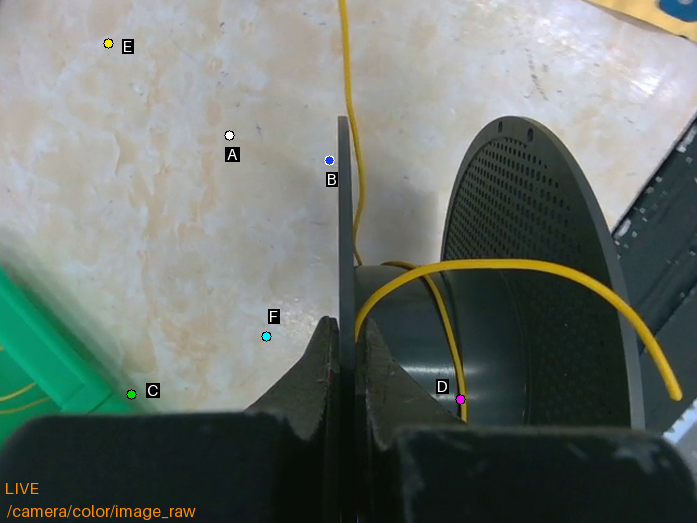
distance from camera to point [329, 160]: 302 mm
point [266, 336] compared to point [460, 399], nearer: point [460, 399]
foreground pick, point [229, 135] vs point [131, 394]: point [229, 135]
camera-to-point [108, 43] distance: 290 mm
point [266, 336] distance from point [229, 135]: 140 mm
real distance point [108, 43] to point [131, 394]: 249 mm
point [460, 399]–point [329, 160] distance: 185 mm
